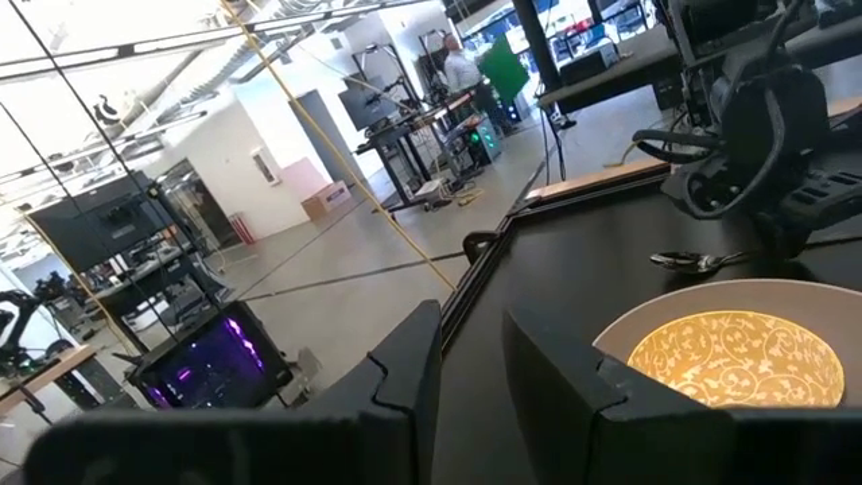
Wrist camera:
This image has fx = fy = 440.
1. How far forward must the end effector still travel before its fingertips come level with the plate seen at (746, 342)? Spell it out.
seventeen centimetres
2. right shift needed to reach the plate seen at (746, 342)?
yes
